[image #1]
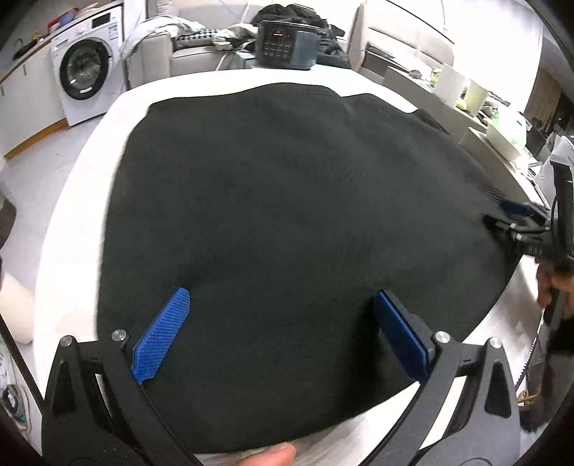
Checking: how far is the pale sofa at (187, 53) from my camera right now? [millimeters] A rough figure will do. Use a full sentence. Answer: The pale sofa at (187, 53) appears at a camera distance of 1043 millimetres.
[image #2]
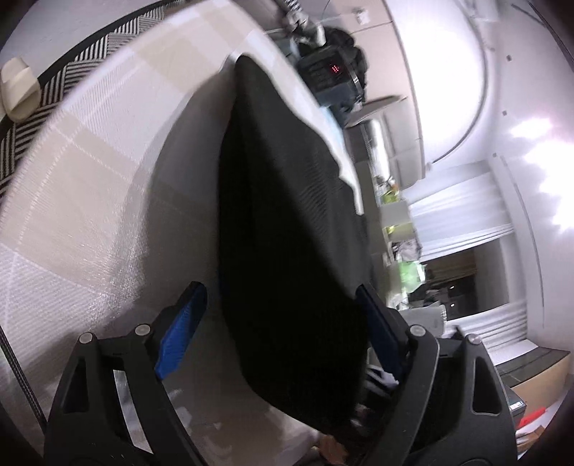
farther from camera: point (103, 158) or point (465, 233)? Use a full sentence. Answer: Of point (103, 158) and point (465, 233), the one sitting further away is point (465, 233).
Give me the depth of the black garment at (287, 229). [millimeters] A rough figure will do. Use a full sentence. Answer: Measured from the camera, the black garment at (287, 229) is 127 millimetres away.
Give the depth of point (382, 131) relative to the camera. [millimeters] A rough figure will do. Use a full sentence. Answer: Relative to the camera, point (382, 131) sits at a depth of 2853 millimetres.
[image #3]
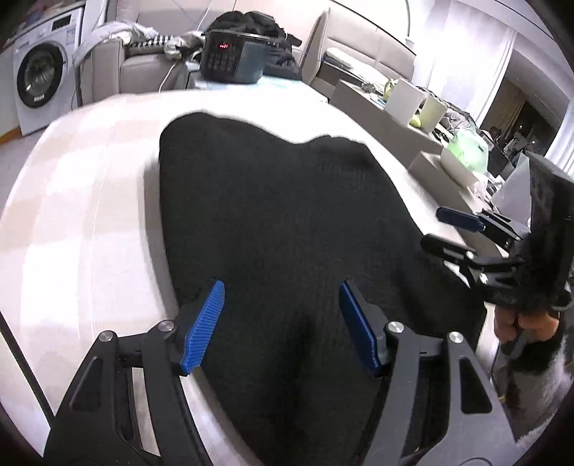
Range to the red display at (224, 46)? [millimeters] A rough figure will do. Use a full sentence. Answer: From the viewpoint of this photo, the red display at (224, 46) is 607 millimetres away.
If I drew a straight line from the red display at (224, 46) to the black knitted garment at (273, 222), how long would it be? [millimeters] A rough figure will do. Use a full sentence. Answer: The Euclidean distance from the red display at (224, 46) to the black knitted garment at (273, 222) measures 837 millimetres.
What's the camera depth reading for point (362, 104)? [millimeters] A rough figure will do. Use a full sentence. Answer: Point (362, 104) sits 680 millimetres from the camera.
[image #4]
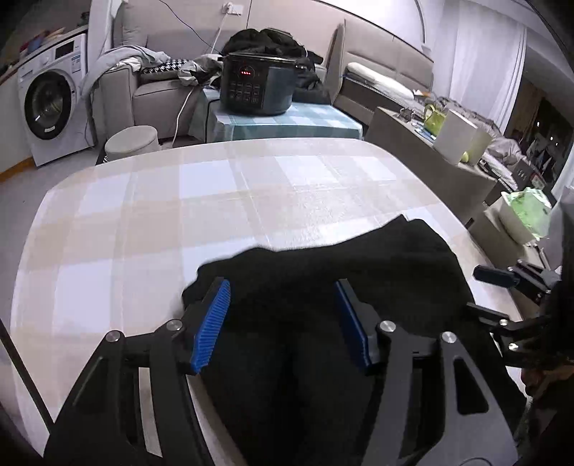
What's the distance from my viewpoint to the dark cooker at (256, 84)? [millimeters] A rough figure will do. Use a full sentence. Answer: In camera coordinates, the dark cooker at (256, 84) has a depth of 646 millimetres.
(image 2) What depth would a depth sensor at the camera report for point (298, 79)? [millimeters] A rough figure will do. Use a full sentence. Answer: Point (298, 79) is at a depth of 483 millimetres.
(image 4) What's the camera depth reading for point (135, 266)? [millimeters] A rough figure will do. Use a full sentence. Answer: Seen from the camera, point (135, 266) lies at a depth of 187 millimetres.
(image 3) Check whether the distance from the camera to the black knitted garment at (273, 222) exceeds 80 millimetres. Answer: yes
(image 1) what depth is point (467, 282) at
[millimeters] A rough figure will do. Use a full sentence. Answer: The camera's distance to point (467, 282) comes out to 143 millimetres.
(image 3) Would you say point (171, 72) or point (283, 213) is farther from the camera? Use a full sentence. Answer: Comparing point (283, 213) and point (171, 72), the more distant object is point (171, 72).
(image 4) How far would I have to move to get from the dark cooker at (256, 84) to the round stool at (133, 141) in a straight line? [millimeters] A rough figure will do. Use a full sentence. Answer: distance from the dark cooker at (256, 84) to the round stool at (133, 141) is roughly 721 millimetres
